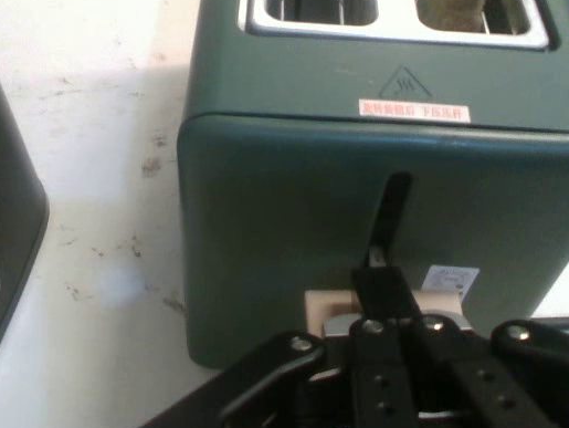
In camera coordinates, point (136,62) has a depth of 42.2 centimeters.
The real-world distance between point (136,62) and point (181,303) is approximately 18.0 centimeters.
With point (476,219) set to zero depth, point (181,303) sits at 11.7 centimeters.
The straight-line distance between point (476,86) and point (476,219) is 3.9 centimeters.
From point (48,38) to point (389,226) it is 31.5 centimeters.
